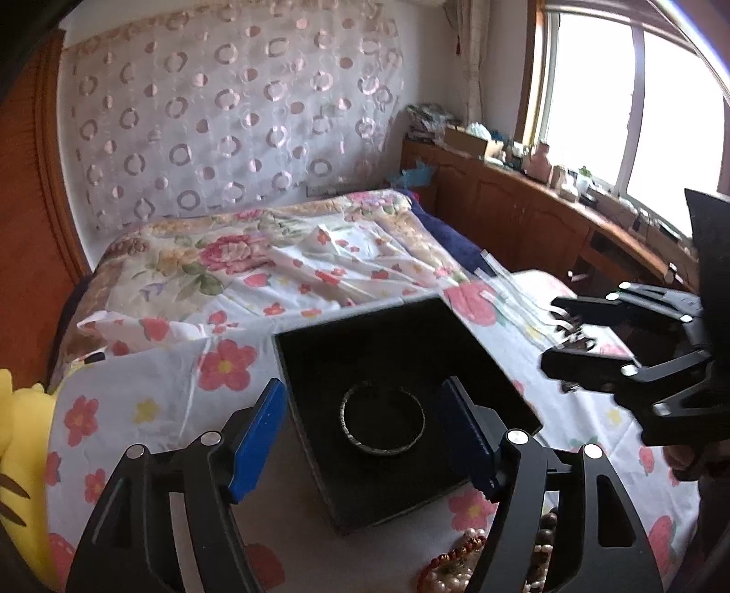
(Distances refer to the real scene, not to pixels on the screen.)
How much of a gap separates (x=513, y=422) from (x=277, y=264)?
0.745 metres

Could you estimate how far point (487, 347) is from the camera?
0.819 feet

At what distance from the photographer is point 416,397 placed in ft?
0.638

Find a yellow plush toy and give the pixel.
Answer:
[18, 438]

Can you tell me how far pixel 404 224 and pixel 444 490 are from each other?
1.034 meters

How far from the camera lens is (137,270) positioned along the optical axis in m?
0.680

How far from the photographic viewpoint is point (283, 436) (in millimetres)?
173

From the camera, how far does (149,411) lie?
0.542ft

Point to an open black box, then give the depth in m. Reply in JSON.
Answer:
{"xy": [315, 360], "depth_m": 0.189}

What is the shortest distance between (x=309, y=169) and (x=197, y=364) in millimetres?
1827

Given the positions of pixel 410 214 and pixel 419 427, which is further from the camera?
pixel 410 214

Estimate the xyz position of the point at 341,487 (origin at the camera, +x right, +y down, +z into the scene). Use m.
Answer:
(-0.014, 0.106, 0.144)

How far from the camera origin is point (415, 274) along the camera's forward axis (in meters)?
0.745

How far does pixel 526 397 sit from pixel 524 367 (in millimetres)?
35

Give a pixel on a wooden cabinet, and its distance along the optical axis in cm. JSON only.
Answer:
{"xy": [524, 214], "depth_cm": 118.9}

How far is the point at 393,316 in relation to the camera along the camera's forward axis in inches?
7.78

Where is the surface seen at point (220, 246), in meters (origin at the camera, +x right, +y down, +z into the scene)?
(-0.495, -0.220, 0.858)

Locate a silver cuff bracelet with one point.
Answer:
(382,420)

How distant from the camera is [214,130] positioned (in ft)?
4.094

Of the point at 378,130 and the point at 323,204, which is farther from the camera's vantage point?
the point at 378,130

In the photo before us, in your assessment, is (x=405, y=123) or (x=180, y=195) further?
(x=405, y=123)
